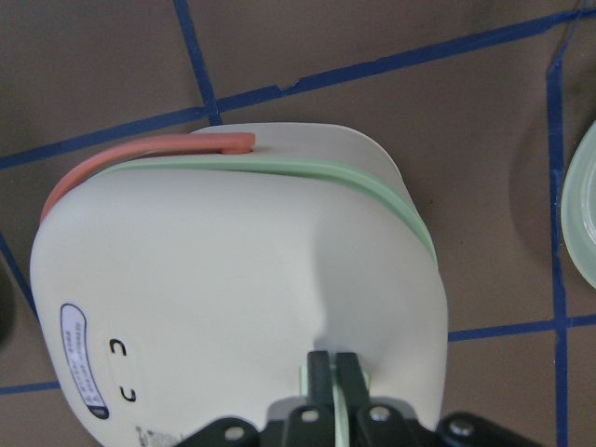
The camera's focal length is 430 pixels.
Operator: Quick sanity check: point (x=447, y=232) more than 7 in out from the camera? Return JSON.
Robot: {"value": true}
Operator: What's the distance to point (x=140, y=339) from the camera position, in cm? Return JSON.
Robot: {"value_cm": 19.3}
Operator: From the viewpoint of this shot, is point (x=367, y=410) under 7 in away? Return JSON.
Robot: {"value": true}
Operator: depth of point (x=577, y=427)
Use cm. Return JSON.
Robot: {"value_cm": 40.5}
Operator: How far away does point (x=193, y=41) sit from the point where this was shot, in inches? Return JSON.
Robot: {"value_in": 12.4}
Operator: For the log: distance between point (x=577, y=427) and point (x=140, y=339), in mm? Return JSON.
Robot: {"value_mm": 420}
